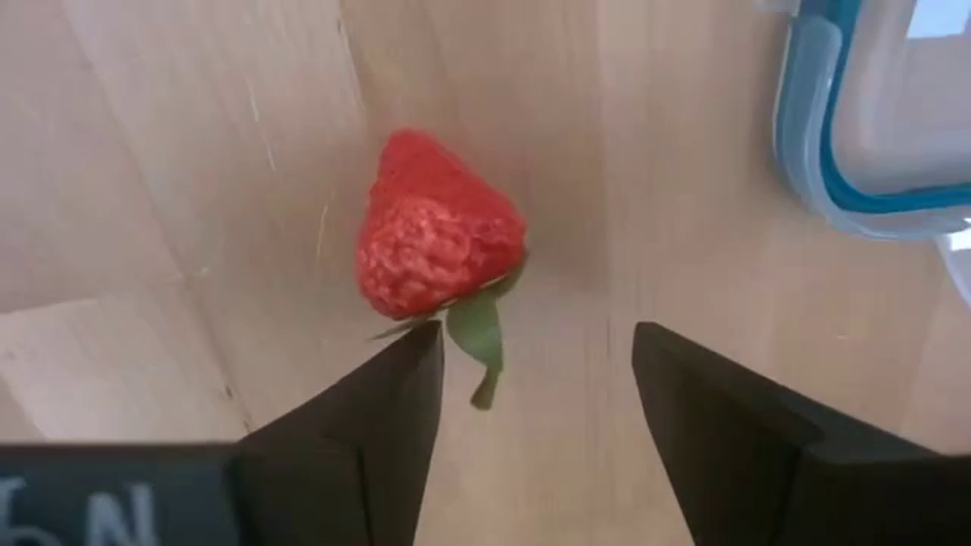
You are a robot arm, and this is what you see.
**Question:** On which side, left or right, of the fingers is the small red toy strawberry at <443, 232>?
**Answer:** left

